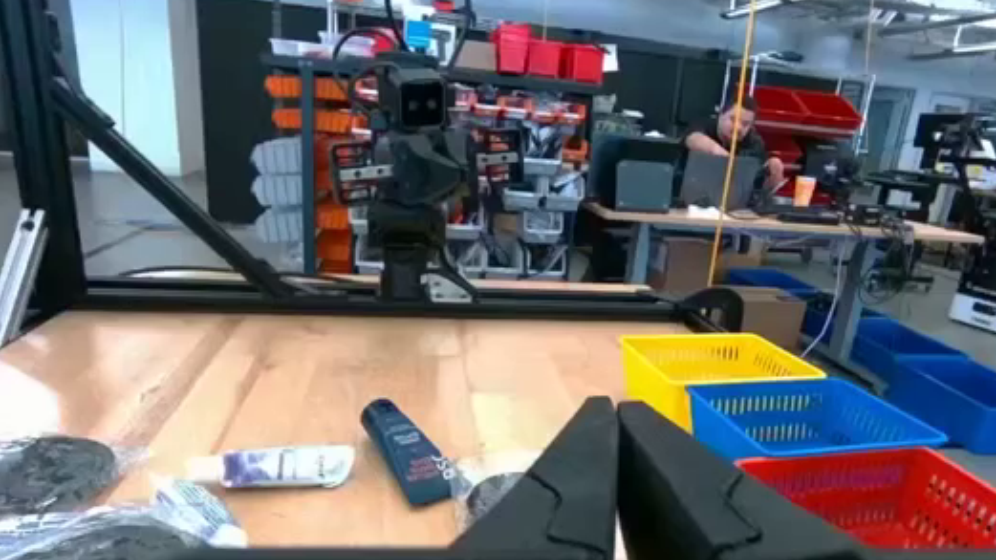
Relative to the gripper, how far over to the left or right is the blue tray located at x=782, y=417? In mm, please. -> Right: 180 millimeters
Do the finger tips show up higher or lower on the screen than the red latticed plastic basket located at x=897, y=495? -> Higher
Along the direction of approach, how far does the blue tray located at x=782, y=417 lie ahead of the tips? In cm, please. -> About 35.6 centimeters
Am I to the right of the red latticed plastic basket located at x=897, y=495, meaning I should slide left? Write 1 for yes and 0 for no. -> 0
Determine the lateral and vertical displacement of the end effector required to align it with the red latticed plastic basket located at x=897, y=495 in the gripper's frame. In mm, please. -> Right: 226 millimeters and down: 208 millimeters
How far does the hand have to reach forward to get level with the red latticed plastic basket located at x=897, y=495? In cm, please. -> About 25.8 centimeters
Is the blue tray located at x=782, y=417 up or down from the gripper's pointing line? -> Down
